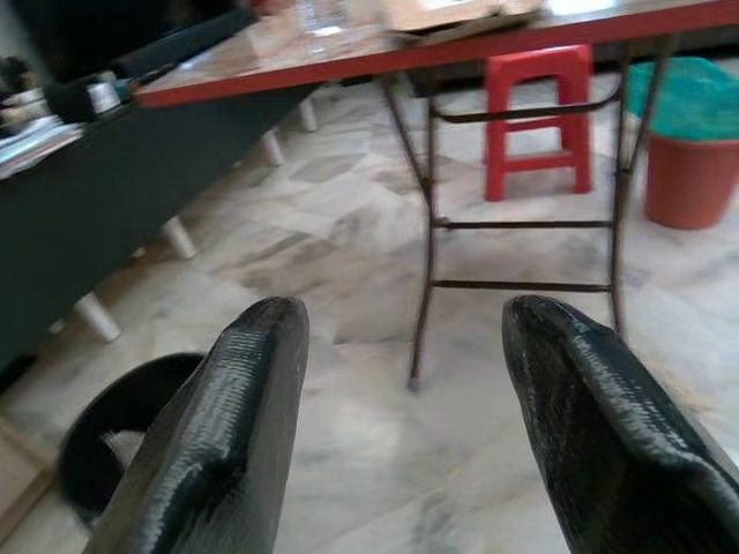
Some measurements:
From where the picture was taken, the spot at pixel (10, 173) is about 37.4 inches away.
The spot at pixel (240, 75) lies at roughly 20.6 inches from the camera.
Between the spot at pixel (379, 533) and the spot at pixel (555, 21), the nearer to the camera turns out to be the spot at pixel (555, 21).
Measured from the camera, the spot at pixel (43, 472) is 37.0 inches away.
